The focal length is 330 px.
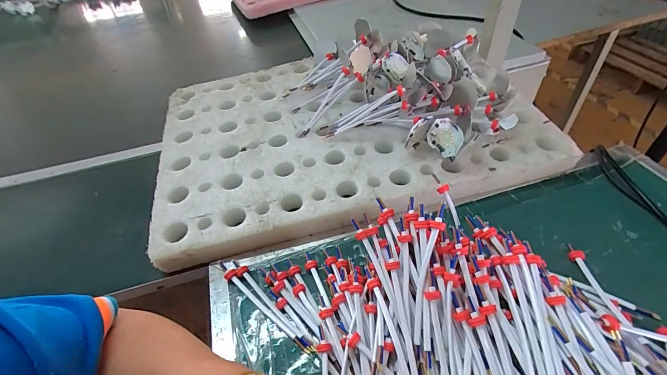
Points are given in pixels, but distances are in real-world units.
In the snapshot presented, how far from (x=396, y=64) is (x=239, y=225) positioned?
1.020ft

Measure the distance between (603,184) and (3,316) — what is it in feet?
1.970

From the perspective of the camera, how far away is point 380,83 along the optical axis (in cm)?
51.3

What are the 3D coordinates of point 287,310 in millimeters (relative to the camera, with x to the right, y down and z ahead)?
(-47, 125, 333)

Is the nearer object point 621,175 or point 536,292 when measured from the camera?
point 536,292

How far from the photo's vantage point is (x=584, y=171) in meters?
0.445

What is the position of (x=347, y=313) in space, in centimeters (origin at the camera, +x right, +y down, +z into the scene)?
(1.3, 12.3, 32.0)

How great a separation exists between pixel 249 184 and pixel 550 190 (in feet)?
1.279

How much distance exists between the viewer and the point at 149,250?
0.373 meters

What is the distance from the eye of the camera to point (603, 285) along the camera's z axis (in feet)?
1.098

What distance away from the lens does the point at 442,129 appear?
1.370 feet

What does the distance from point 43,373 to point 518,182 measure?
0.494 meters

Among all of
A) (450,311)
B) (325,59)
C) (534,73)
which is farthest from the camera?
(534,73)

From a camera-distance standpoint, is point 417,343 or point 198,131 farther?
point 198,131

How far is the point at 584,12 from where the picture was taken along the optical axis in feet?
2.663

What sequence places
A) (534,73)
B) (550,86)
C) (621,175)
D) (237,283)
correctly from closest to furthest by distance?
1. (237,283)
2. (621,175)
3. (534,73)
4. (550,86)

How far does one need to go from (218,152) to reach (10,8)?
59.33 inches

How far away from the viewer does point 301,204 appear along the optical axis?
0.397 m

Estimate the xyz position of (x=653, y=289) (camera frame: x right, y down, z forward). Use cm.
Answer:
(32.0, 10.2, 33.0)

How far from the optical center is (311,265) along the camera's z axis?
0.362m

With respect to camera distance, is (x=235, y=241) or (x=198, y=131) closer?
(x=235, y=241)

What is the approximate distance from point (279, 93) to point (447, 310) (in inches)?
16.91

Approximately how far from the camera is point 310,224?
386 mm
